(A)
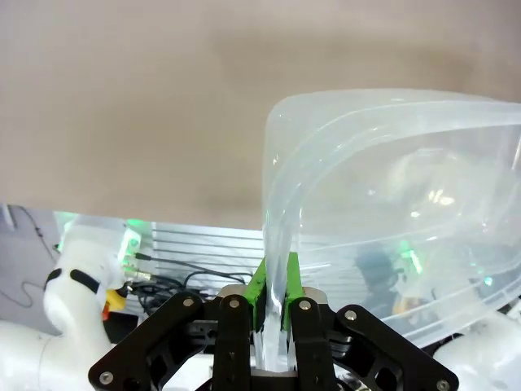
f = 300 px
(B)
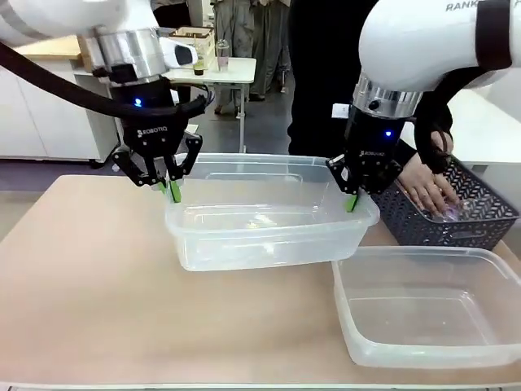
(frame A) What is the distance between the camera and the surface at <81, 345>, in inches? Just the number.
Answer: 14.0
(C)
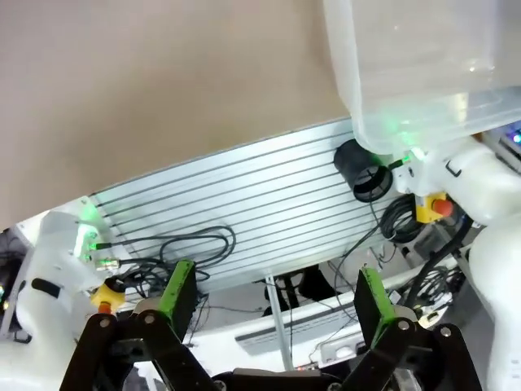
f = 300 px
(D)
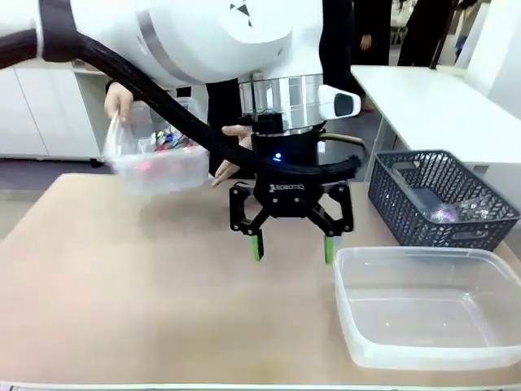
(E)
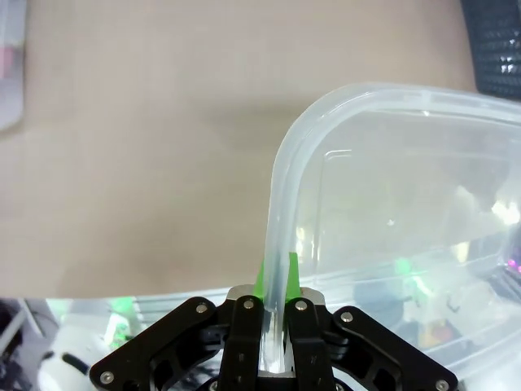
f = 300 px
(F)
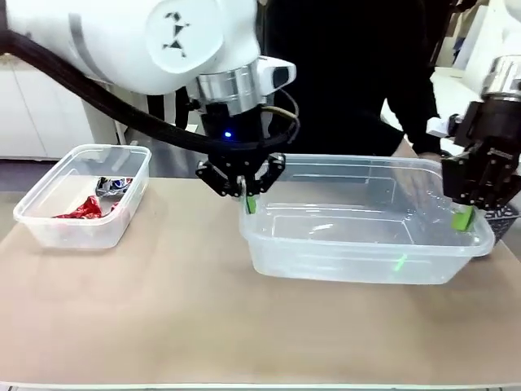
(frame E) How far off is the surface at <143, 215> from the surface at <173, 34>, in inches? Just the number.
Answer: 9.3
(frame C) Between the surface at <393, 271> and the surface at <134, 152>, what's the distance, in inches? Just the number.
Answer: 30.2
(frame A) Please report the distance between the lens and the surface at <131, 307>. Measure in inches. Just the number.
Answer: 28.9
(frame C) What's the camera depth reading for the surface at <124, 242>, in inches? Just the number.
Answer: 23.1
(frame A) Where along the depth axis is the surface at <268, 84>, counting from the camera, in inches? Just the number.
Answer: 12.8
